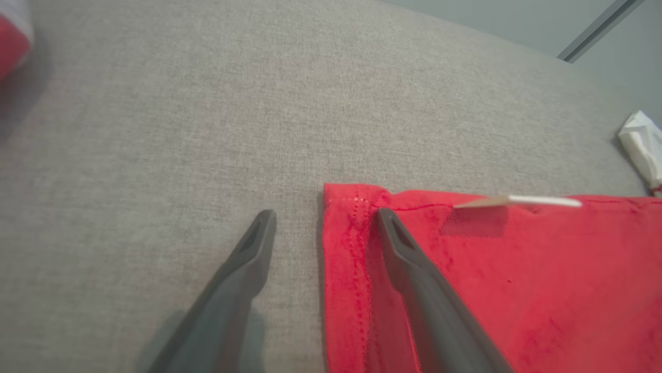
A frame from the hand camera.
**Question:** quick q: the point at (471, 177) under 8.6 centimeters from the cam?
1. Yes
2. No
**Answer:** 2. No

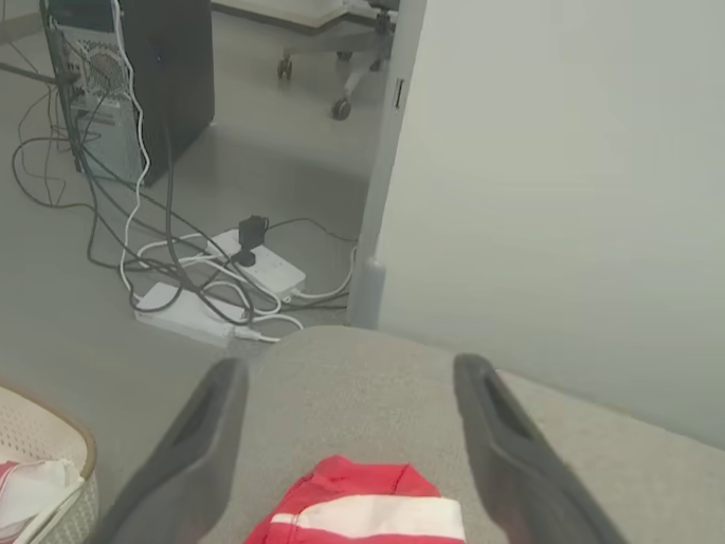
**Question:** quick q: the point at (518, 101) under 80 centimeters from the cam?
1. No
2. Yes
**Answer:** 2. Yes

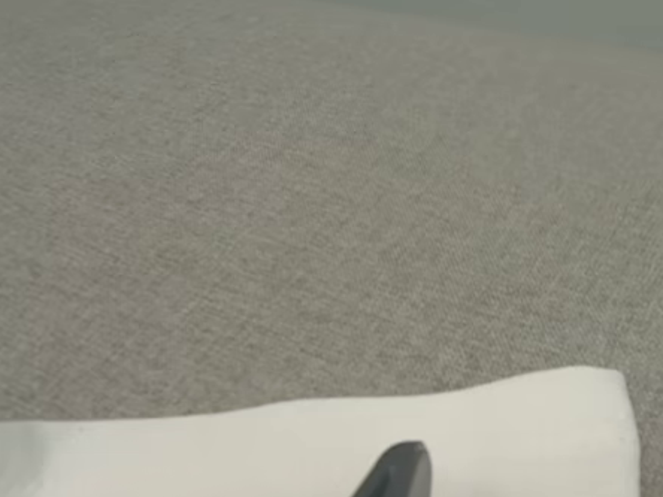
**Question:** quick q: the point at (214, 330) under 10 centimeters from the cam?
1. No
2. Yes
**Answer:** 1. No

